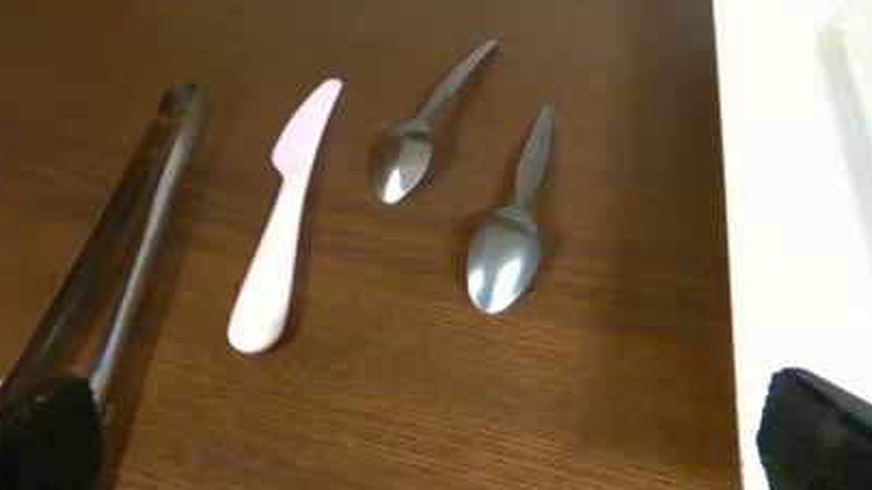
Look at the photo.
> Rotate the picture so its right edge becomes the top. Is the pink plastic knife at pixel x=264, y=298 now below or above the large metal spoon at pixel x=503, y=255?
below
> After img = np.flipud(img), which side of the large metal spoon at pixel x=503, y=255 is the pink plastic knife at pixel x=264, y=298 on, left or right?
left
